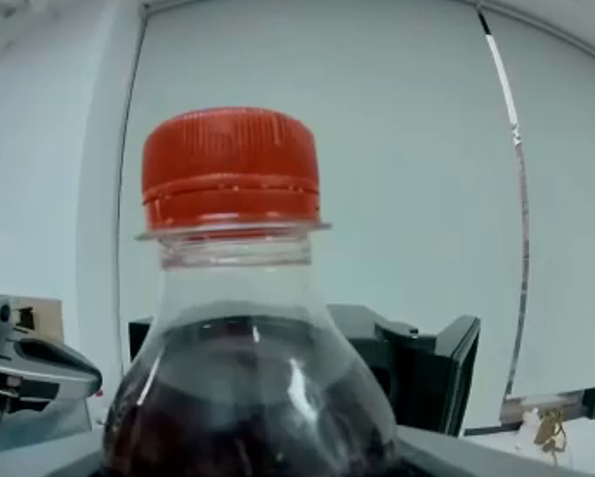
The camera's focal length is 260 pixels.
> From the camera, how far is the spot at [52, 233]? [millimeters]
762
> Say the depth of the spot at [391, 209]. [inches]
36.5
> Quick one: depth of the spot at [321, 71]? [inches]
38.9
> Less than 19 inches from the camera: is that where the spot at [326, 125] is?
No
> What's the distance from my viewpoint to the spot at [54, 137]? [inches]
31.6
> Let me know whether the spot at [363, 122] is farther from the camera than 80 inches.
No
